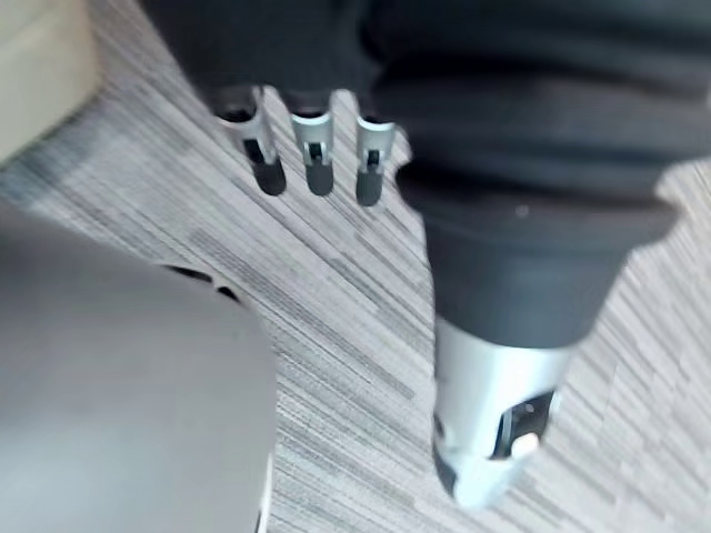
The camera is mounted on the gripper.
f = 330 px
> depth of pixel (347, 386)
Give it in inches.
I'd say 24.5 inches.
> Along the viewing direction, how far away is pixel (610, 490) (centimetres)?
Somewhere near 83.1 centimetres.
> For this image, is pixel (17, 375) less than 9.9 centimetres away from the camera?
Yep.
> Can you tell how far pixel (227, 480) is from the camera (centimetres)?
Looks like 9.3 centimetres.
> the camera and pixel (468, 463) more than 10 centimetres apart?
Nope.
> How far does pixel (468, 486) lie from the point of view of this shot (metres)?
Looks like 0.069 metres.
